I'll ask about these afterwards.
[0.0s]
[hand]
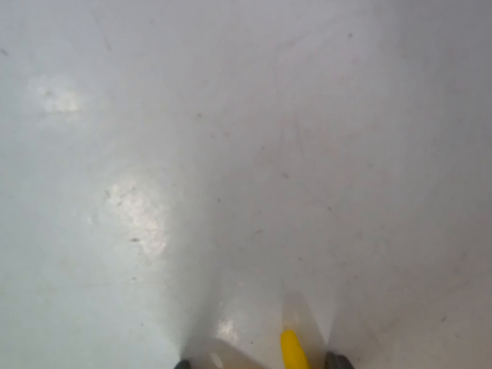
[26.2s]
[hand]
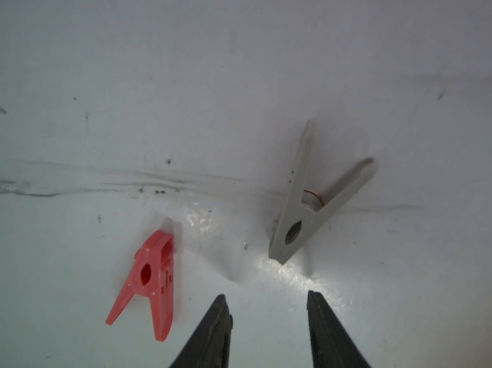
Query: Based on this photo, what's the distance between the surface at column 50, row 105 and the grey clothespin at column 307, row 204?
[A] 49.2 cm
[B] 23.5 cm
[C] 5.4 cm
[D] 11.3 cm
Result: [D]
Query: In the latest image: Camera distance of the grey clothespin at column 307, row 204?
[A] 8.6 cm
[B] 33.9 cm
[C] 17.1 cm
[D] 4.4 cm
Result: [A]
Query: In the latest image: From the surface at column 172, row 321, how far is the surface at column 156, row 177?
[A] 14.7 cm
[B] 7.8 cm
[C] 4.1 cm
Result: [B]
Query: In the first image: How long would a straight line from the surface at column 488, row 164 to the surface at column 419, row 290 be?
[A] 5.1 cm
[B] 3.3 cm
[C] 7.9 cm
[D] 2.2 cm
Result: [B]
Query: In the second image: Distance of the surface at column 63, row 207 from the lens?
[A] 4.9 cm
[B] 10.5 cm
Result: [B]
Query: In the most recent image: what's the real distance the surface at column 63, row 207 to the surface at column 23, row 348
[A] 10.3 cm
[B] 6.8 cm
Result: [A]
